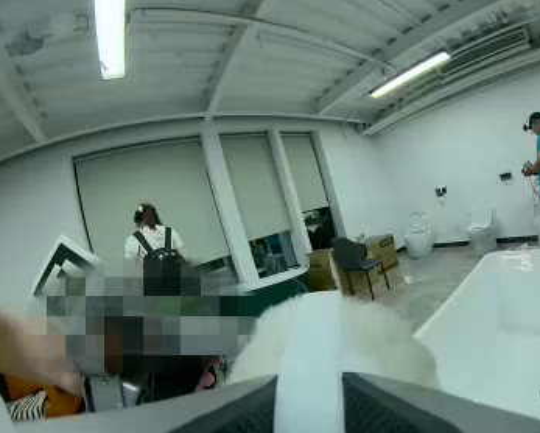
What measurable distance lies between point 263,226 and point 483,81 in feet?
12.70

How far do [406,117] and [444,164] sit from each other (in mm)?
1085

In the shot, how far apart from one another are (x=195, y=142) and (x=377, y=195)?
306.1 cm

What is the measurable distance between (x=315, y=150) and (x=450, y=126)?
2.24 metres

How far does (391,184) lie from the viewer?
410.7 centimetres

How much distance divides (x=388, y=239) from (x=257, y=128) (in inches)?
98.44

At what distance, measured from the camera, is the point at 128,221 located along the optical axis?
2588 mm

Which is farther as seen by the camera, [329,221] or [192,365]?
[329,221]

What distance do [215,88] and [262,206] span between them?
153.0 cm

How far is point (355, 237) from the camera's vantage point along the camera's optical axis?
3616mm

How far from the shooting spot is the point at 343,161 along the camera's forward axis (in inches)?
150.44

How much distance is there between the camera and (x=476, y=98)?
260.1 centimetres

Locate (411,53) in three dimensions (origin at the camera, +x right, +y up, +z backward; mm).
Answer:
(1615, 2110, -2381)

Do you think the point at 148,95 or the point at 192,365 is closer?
the point at 192,365

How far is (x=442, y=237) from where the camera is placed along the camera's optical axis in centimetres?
336.4

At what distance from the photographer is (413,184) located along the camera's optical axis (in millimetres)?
3733

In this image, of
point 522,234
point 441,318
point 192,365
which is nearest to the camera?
point 192,365

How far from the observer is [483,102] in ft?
8.30

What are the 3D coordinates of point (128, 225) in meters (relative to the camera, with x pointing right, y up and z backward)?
(-1.594, -0.054, -2.581)

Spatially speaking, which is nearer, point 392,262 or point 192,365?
point 192,365

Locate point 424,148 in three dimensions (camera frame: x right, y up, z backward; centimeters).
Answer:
(254.2, 125.5, -347.2)

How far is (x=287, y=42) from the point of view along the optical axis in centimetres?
219.1

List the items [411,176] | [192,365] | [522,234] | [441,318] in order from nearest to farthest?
[192,365] < [441,318] < [522,234] < [411,176]
